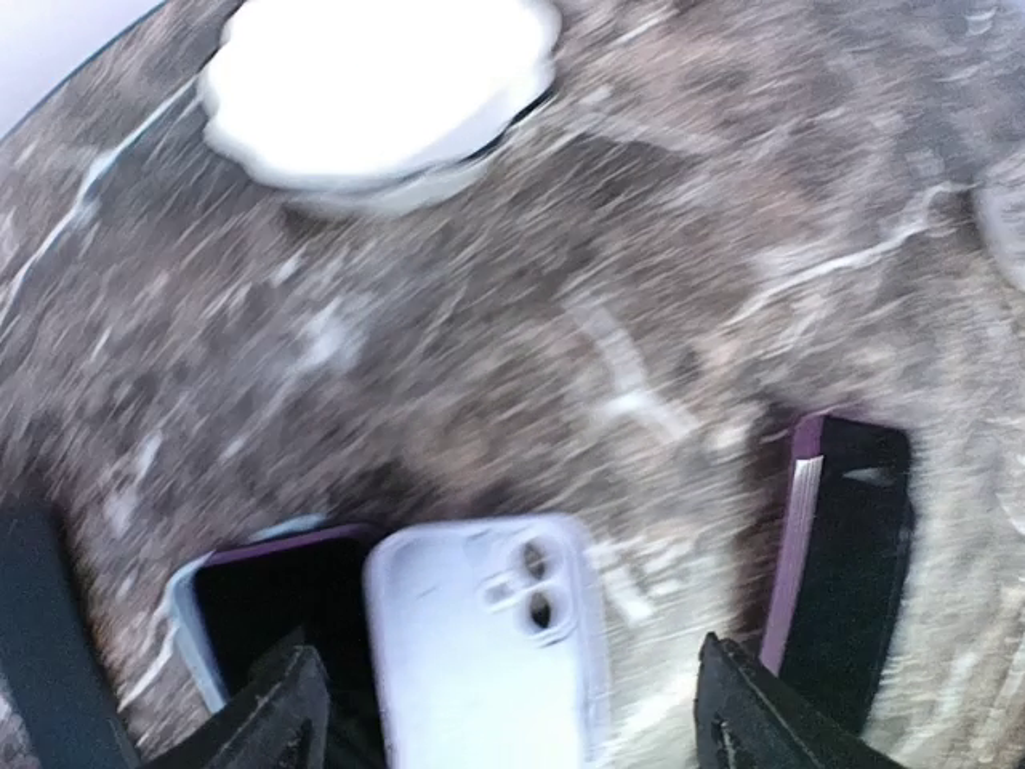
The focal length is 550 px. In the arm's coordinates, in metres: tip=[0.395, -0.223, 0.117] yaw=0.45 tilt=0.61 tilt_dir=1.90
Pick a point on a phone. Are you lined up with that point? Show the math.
Phone: at (482, 607)
Where the gripper would land if lowered straight down: (489, 590)
Offset right in the picture ~ -0.002 m
Offset up in the picture ~ -0.007 m
Picture right, in the arm's axes = (cos(yaw), sin(yaw)) = (cos(0.45), sin(0.45)) = (0.900, 0.435)
Picture up, in the arm's axes = (-sin(yaw), cos(yaw)) = (-0.435, 0.900)
Move = offset right * picture right + offset up * picture up = -0.002 * (0.900, 0.435) + (-0.007) * (-0.435, 0.900) = (0.001, -0.007) m
New position = tip + move = (0.395, -0.223) + (0.001, -0.007) = (0.396, -0.230) m
Length of the move = sqrt(0.001**2 + (-0.007)**2) = 0.007 m
Lined up (within 0.02 m)? 0.007 < 0.02, so yes
